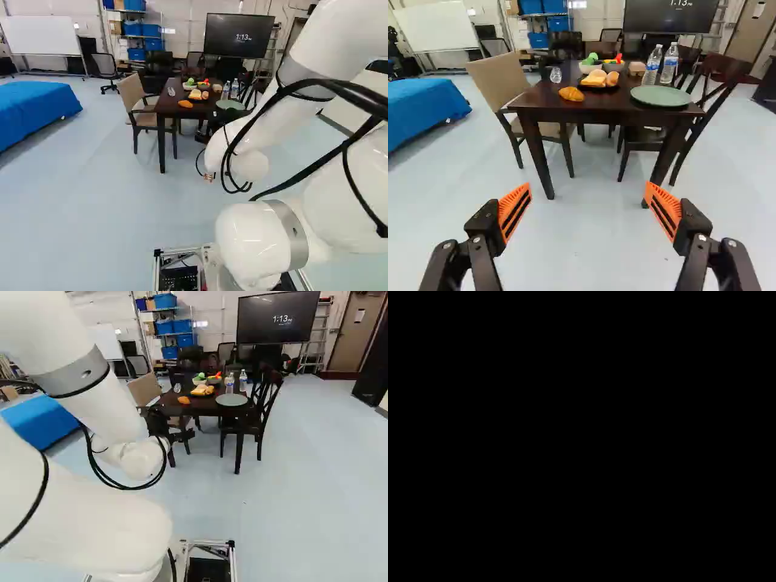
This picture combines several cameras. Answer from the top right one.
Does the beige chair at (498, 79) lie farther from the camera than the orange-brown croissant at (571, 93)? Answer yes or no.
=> Yes
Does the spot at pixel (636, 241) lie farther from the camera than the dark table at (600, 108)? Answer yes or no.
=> Yes
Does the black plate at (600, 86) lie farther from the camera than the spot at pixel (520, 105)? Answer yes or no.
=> Yes
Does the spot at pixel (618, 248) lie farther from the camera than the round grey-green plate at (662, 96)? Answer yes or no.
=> Yes
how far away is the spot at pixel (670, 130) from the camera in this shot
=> It's roughly 63.0 cm from the lens.
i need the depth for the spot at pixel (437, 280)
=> Maybe 7.9 cm.
